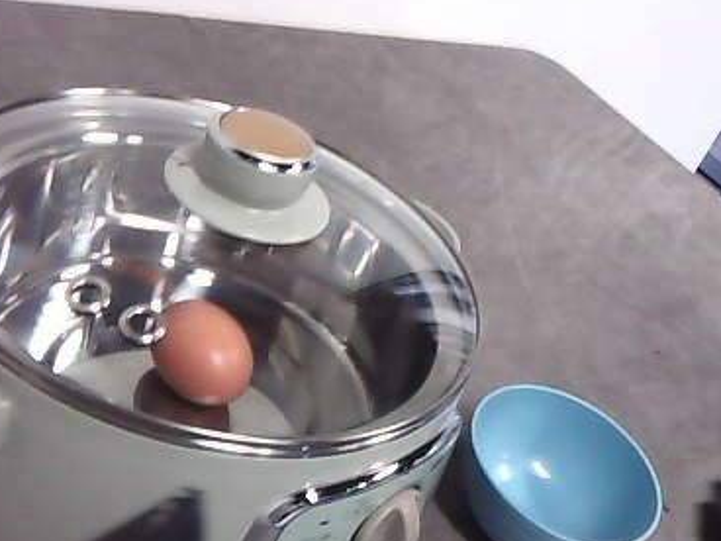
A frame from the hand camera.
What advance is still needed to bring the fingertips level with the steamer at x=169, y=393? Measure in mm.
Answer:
287 millimeters more.
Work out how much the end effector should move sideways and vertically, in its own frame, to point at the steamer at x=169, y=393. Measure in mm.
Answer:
Move the gripper 141 millimeters left and 109 millimeters down.
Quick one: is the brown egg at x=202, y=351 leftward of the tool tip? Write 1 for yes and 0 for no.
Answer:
1
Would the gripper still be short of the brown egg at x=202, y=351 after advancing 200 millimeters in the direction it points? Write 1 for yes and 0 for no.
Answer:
1
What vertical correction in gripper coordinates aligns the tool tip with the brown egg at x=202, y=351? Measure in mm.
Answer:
Shift 84 millimeters down.
